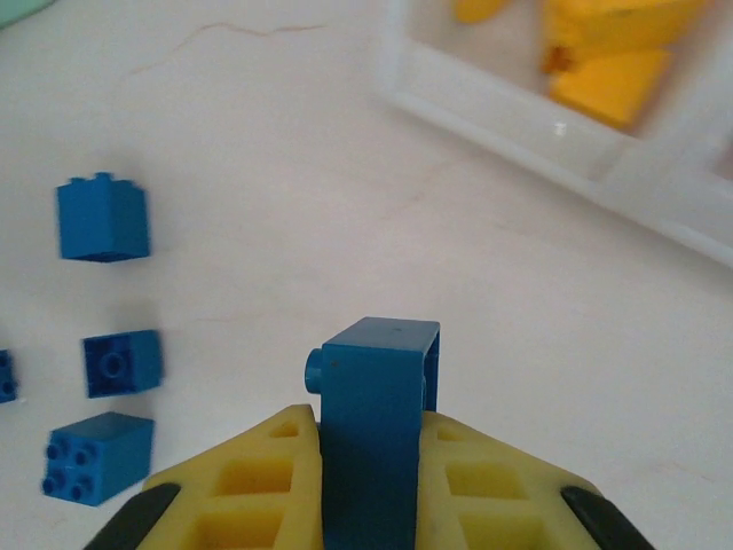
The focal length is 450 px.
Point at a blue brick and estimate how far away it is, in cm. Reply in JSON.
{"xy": [97, 457], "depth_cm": 21.3}
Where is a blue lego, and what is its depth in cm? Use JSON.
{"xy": [103, 209], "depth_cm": 22.7}
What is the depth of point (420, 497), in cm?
6.2
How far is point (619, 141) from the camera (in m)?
0.17
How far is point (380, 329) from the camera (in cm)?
9.8
